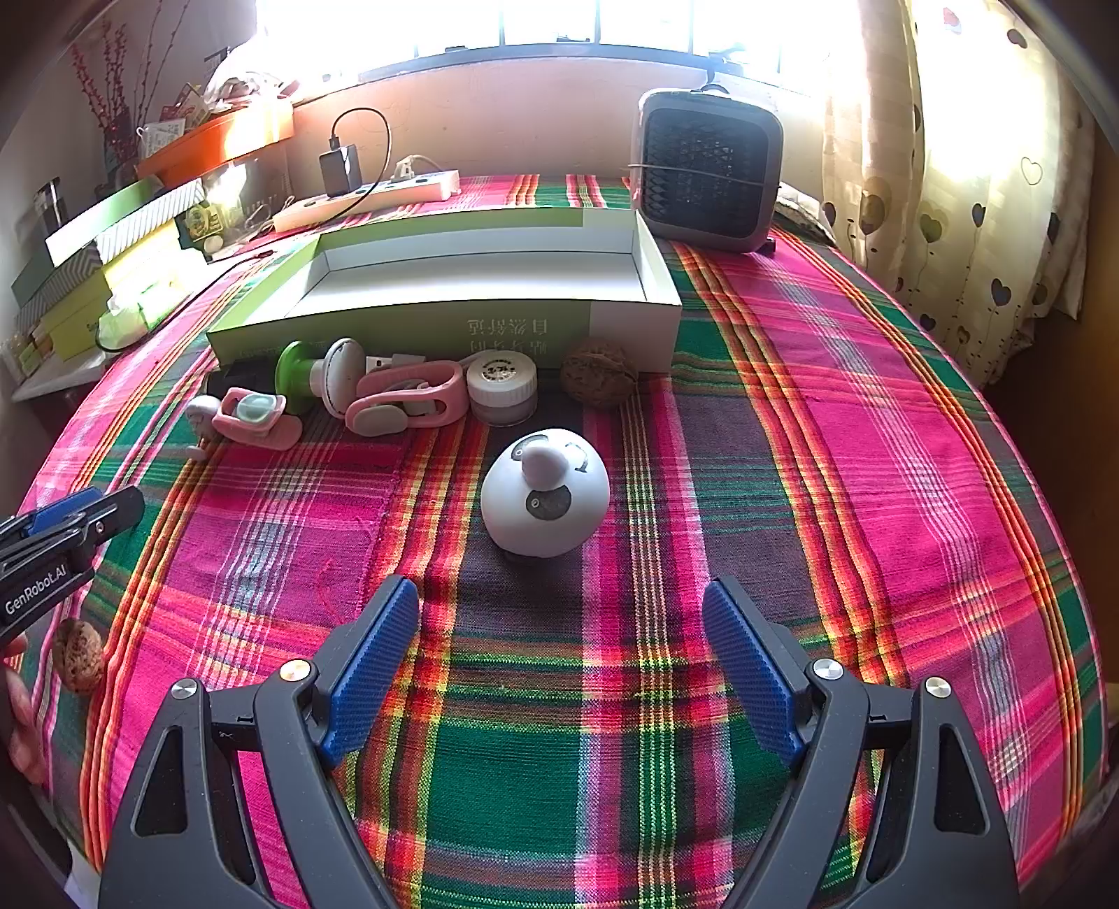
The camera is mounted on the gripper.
### To grasp the white jar seen at (501, 383), what opening width is needed in millimetres? Answer in JSON.
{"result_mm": 26}

### Before I do anything, I need to know how wide the walnut seen at (599, 371) is. I need it in millimetres. Answer in JSON.
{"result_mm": 28}

### How far is the open green-and-white box seen at (483, 280) from the white egg-shaped panda toy seen at (544, 494) in millimetres? Answer in JSON.
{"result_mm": 185}

### For this image, determine the depth of the walnut seen at (599, 371). I need it in millimetres. Answer in JSON.
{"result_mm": 159}

### Which is the closer of the two, the grey fan heater seen at (707, 168) or the white jar seen at (501, 383)? Answer in JSON.
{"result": "white jar"}

### What distance separates the white egg-shaped panda toy seen at (544, 494) from the camera in millimetres? Answer in JSON.
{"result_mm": 120}

### Which has the larger depth value, the pink toy seen at (256, 418) or the open green-and-white box seen at (483, 280)? Answer in JSON.
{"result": "open green-and-white box"}

